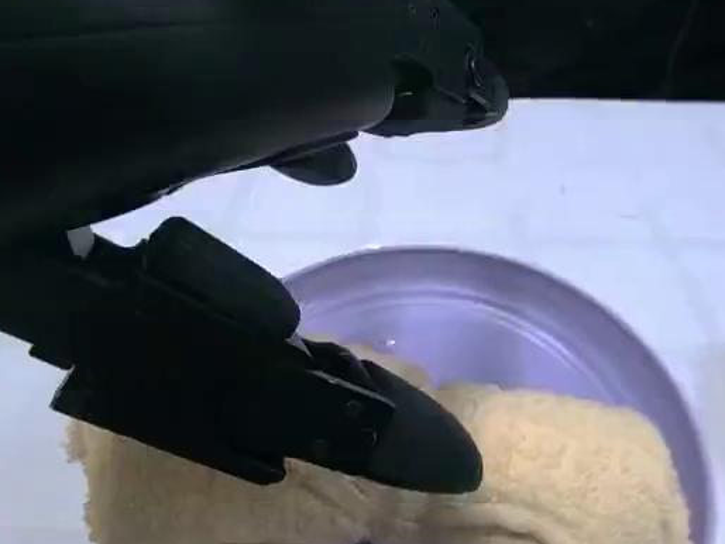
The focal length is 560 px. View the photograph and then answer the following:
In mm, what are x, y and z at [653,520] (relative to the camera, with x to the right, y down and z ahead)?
(79, 68, 146)

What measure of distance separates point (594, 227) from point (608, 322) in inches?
4.34

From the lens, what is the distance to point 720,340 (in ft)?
0.835

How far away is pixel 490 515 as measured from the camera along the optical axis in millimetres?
150

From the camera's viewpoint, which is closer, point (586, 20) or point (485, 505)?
point (485, 505)

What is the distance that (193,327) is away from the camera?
3.46 inches

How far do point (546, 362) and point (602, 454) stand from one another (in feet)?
0.288

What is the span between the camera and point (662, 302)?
27.6 cm

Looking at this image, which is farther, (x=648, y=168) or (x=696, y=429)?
(x=648, y=168)

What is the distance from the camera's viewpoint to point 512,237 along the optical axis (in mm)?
323

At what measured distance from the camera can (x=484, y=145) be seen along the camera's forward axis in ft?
1.347

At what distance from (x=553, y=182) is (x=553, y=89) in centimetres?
41.2

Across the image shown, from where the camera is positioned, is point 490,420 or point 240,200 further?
point 240,200

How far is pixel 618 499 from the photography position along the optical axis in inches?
5.80

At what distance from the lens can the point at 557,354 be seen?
0.244 metres

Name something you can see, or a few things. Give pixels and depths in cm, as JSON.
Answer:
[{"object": "towel", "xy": [563, 488], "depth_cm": 14.9}, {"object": "plate", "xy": [535, 305], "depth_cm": 25.8}]

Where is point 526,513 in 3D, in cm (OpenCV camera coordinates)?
(4.4, 6.5, 14.7)

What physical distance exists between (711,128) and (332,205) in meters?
0.311
